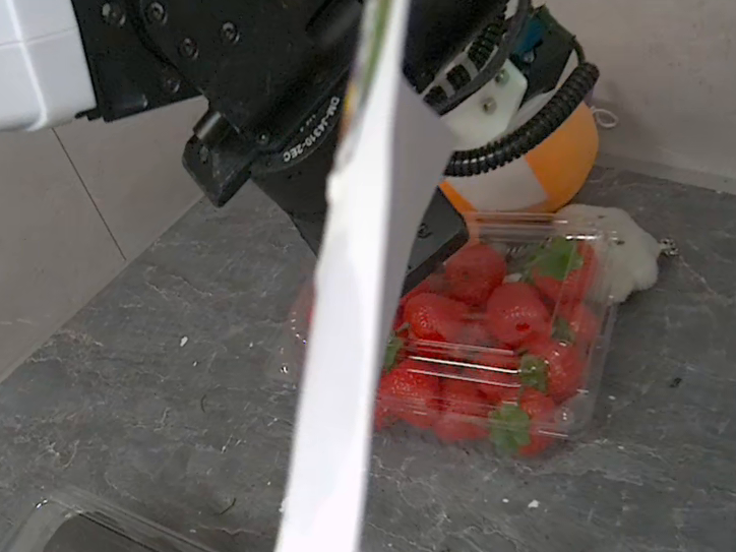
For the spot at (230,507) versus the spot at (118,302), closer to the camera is the spot at (230,507).
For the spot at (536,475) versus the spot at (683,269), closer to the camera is the spot at (536,475).
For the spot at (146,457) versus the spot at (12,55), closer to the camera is the spot at (12,55).
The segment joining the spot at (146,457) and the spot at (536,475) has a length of 294 millimeters.
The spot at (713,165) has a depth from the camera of 629 millimeters.
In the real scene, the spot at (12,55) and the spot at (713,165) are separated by 573 millimeters, point to point.
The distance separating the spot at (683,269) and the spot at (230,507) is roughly 364 millimeters.
